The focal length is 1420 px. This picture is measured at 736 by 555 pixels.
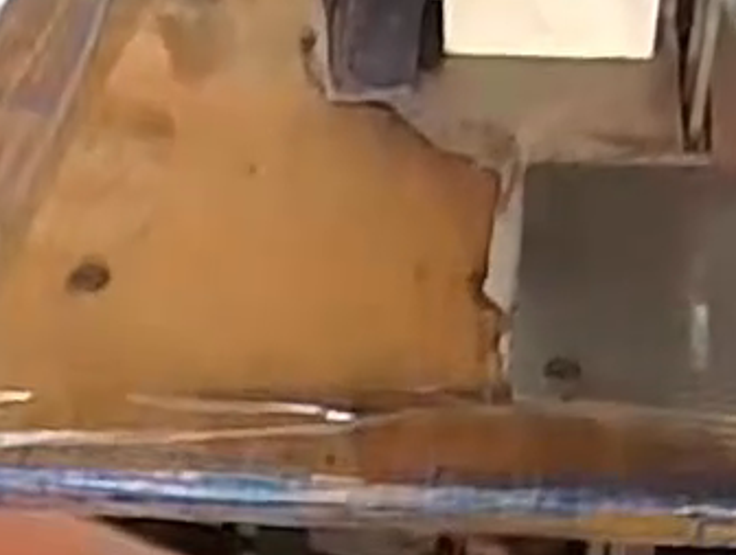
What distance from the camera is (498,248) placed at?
48.8 centimetres

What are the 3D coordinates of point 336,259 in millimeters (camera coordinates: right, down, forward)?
(-11, -6, 489)

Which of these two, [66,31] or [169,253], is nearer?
[169,253]

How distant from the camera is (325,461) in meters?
0.409

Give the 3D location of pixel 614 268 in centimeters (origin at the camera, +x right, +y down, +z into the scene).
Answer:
(8.3, -0.3, 47.7)

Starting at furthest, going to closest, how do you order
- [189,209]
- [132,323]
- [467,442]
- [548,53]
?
[548,53]
[189,209]
[132,323]
[467,442]

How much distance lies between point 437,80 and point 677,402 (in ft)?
0.673

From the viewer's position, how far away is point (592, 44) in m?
0.579

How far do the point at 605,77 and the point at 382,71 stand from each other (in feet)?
0.298

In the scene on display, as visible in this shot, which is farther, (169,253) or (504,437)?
(169,253)

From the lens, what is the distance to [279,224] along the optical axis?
0.505 m

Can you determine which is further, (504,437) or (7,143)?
(7,143)

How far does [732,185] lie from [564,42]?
4.20 inches

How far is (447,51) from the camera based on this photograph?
0.587m

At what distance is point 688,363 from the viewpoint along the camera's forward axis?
43.4cm

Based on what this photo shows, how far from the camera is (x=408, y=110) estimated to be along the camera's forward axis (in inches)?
22.02

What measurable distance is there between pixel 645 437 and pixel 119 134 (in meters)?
0.246

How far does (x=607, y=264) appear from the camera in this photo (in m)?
0.478

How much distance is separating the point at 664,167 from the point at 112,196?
20.2 centimetres

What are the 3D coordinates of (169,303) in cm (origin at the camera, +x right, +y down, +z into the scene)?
(-6.6, 0.9, 47.4)

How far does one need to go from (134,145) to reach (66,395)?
13.6cm

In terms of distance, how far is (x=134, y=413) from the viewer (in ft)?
1.425

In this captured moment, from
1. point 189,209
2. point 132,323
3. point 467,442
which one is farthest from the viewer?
point 189,209
